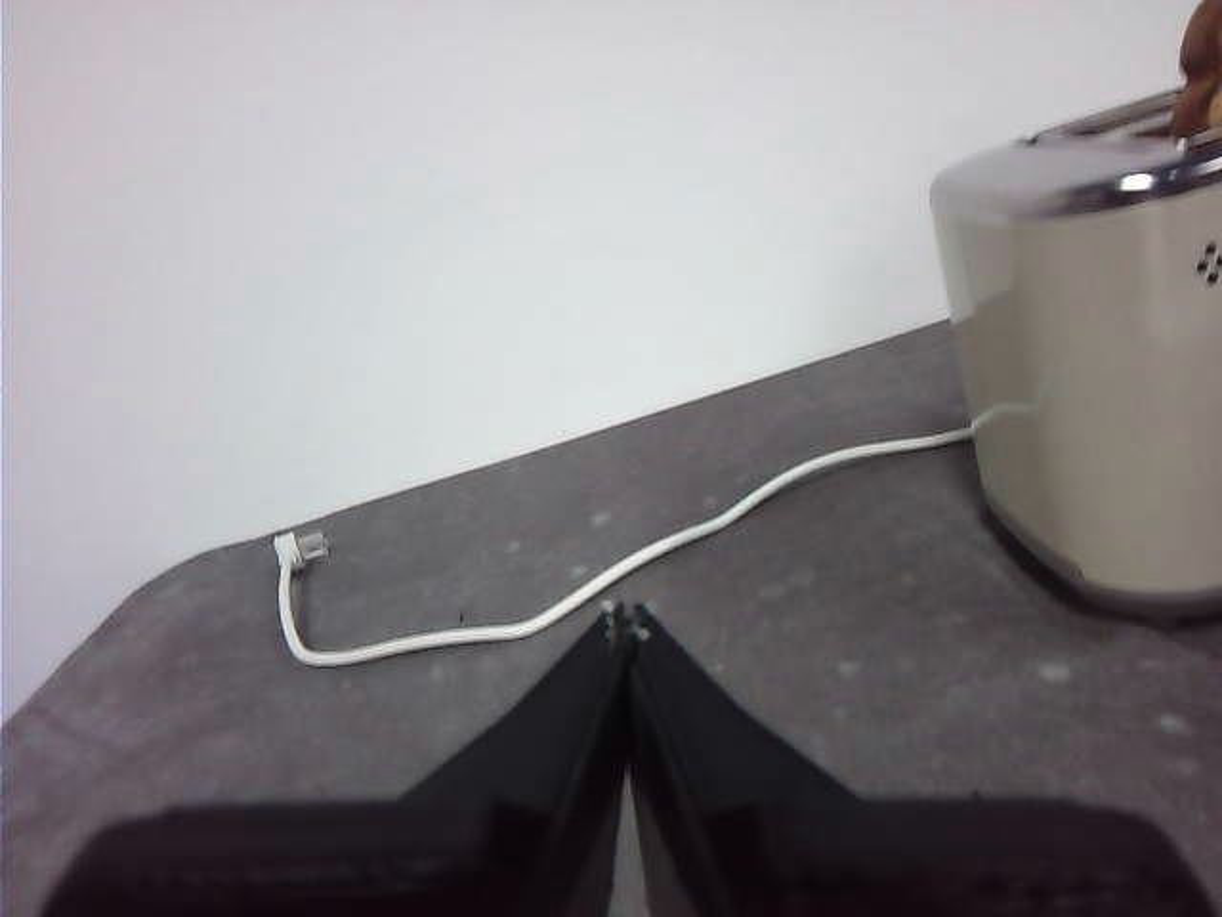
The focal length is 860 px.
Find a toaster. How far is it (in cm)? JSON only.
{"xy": [1098, 365], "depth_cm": 30.0}
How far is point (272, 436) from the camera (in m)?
0.74
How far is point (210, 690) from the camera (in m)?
0.53
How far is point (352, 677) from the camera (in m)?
0.50
